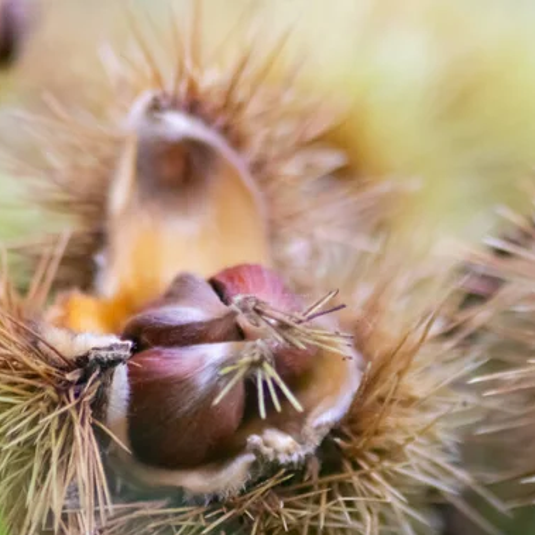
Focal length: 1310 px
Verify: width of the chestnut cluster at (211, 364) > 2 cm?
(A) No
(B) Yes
(B)
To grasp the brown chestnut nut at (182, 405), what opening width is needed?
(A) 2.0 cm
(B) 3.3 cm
(A)
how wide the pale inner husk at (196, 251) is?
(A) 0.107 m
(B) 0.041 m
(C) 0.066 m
(B)
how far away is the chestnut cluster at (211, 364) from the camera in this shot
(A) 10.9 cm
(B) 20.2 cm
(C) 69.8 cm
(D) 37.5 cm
(B)
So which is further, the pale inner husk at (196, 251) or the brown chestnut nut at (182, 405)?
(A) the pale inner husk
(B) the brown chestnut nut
(A)
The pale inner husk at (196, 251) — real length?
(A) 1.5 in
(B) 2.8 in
(B)
